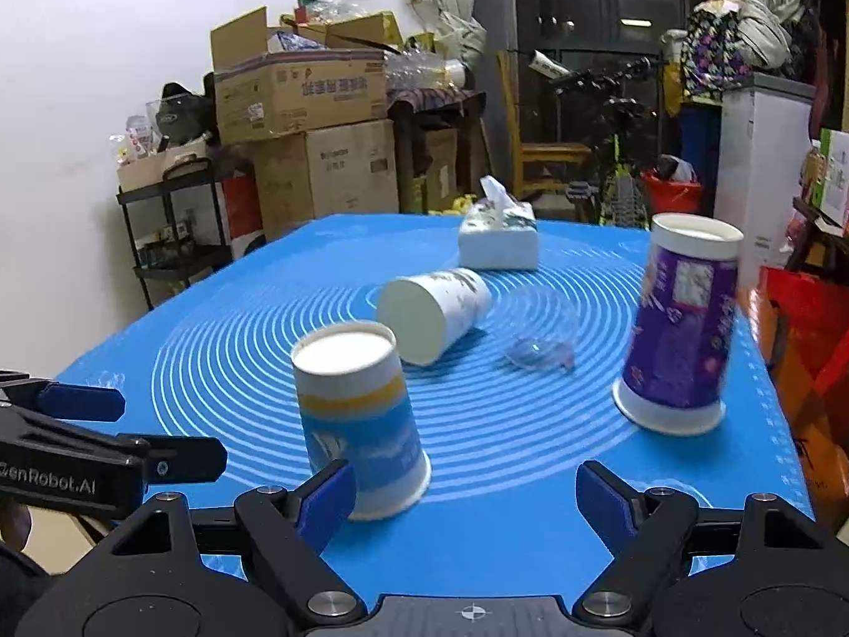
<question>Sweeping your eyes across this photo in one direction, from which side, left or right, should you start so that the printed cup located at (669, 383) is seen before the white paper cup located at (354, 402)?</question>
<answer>right</answer>
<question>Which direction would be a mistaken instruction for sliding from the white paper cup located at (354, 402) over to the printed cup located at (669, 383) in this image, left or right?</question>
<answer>left</answer>
